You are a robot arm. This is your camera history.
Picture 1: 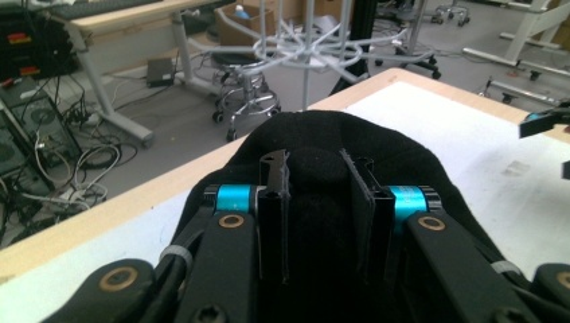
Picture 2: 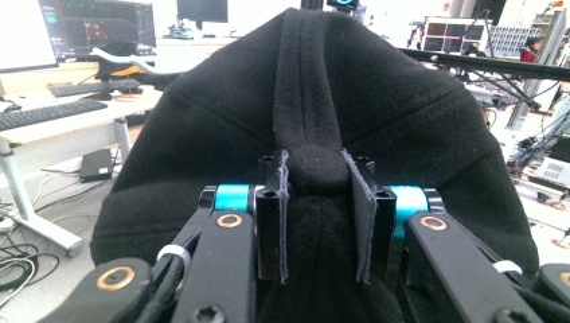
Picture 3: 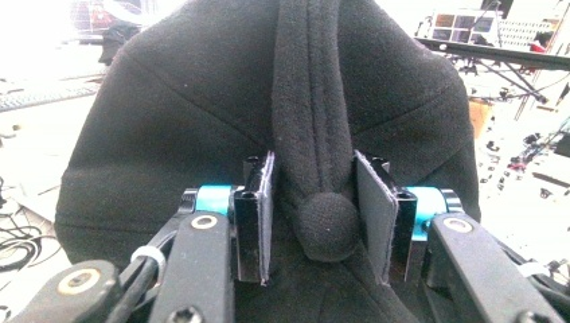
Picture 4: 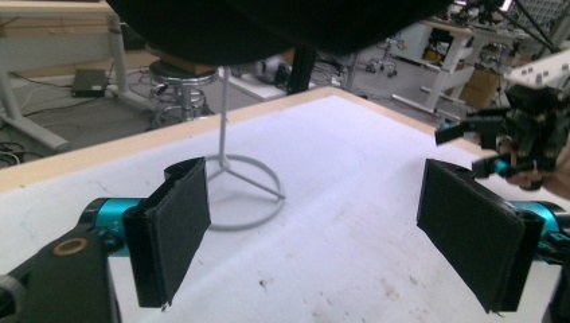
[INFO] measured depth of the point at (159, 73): 127.8 centimeters.
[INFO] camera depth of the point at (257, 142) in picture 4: 45.4 centimeters.
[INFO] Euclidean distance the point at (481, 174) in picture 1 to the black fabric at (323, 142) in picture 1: 40.9 centimeters.
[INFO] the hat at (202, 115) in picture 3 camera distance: 15.6 centimeters.
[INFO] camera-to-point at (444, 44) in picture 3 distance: 107.5 centimeters.
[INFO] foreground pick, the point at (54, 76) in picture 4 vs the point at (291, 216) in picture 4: The point at (291, 216) in picture 4.
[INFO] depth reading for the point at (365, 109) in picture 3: 16.2 centimeters.
